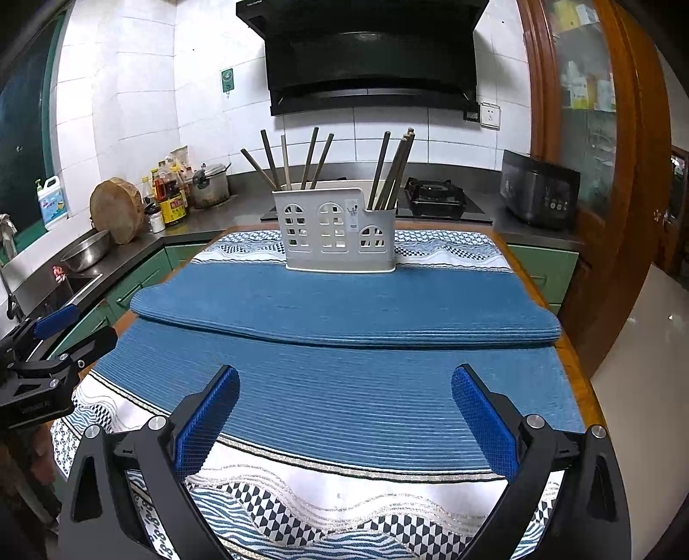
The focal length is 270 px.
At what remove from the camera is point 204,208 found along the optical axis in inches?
43.14

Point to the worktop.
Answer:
(573,358)

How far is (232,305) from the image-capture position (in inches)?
15.05

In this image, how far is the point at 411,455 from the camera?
193 mm

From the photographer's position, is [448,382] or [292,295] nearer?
[448,382]

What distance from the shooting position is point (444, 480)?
0.168m

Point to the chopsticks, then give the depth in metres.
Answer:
(321,161), 0.345 metres

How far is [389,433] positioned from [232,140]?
1395 mm

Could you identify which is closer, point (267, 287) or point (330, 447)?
point (330, 447)

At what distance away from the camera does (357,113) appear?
969 millimetres

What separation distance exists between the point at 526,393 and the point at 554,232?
74.1cm

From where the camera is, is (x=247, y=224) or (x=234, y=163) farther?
(x=234, y=163)

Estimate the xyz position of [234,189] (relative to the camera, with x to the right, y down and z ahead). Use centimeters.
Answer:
(-56.6, -53.9, 122.4)

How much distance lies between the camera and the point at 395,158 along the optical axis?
0.981 feet

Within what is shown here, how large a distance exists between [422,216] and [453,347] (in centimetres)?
55.4

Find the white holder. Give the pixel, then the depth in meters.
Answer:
[340,231], 0.404 meters

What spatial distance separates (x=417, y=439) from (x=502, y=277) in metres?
0.320

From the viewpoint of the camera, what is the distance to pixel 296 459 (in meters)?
0.197

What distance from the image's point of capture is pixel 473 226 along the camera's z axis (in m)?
0.687

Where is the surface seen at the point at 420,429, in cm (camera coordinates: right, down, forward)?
(7.0, 12.4, 21.4)
